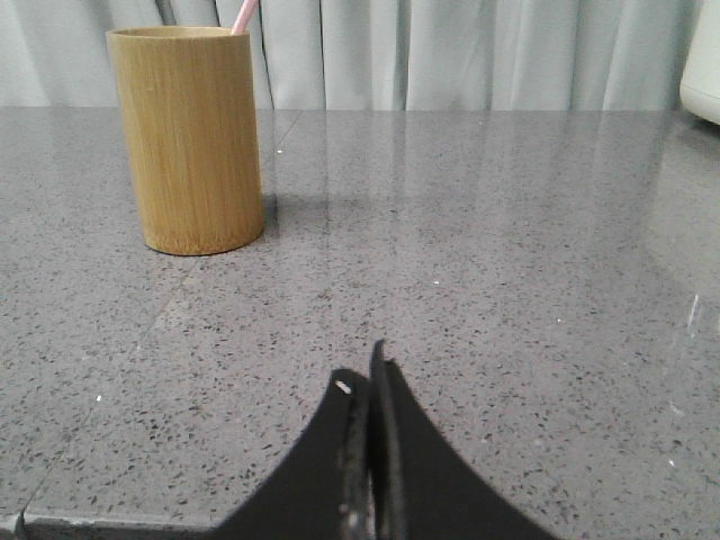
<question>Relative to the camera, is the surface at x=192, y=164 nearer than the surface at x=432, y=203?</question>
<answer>yes</answer>
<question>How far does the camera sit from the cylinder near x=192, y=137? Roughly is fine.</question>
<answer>That's 0.32 m.</answer>
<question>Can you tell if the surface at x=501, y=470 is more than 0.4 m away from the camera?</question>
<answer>no</answer>
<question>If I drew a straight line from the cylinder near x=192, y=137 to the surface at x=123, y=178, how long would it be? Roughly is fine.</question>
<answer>About 0.21 m.</answer>
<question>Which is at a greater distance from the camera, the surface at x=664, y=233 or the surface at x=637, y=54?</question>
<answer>The surface at x=637, y=54.</answer>
